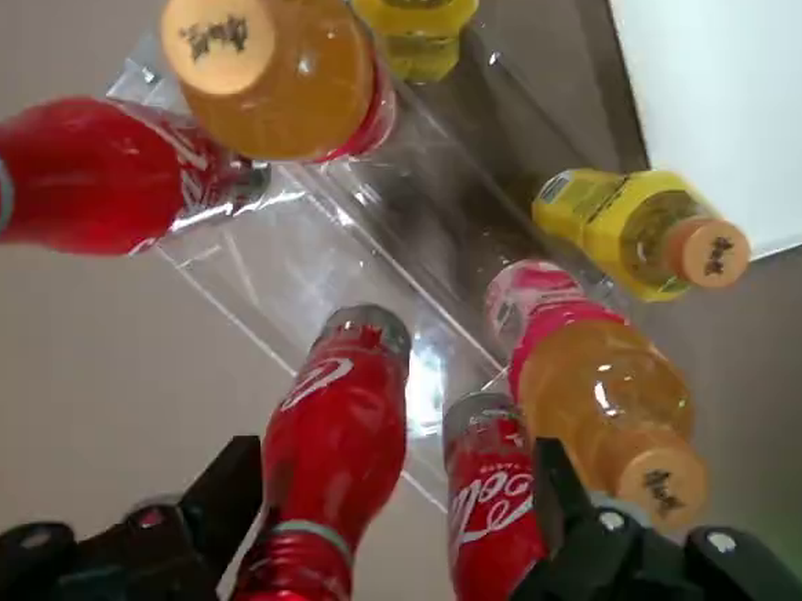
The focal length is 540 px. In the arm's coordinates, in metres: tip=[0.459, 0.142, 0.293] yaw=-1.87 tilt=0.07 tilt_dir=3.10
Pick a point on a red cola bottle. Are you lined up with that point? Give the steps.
Red cola bottle: pixel (87, 174)
Where the gripper would land: (418, 271)
Gap right in the image ≈ -0.082 m
Gap up in the image ≈ 0.079 m
Image right, in the arm's axes = (cos(yaw), sin(yaw)) = (cos(-1.87), sin(-1.87)) = (-0.295, -0.956)
Image up, in the arm's axes = (-sin(yaw), cos(yaw)) = (0.956, -0.295)
Move = gap right × image right + gap up × image up = -0.082 × (-0.295, -0.956) + 0.079 × (0.956, -0.295) = (0.100, 0.055) m
New position = tip + move = (0.459, 0.142) + (0.100, 0.055) = (0.559, 0.197) m
Length of the move = √(0.100² + 0.055²) = 0.114 m
Lined up (within 0.02 m)? 0.114 ≥ 0.02, so no
